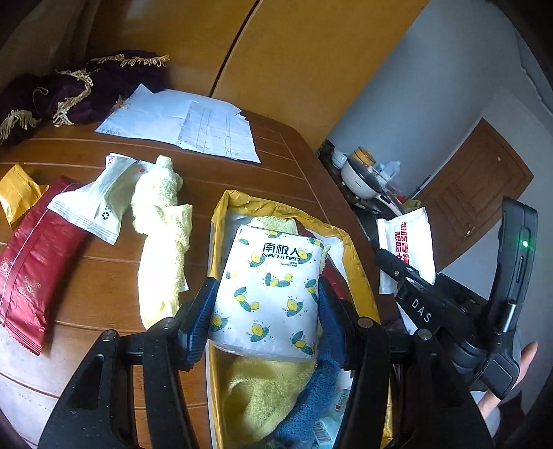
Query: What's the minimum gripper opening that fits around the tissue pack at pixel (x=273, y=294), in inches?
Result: Roughly 2.0 in.
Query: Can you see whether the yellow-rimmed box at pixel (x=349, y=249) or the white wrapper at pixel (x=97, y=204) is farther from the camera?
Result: The yellow-rimmed box is more distant.
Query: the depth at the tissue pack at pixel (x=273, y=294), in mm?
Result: The tissue pack at pixel (x=273, y=294) sits about 100 mm away.
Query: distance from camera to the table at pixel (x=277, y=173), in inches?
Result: About 15.0 in from the camera.
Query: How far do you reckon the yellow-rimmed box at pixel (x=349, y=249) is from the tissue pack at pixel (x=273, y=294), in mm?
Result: About 202 mm.
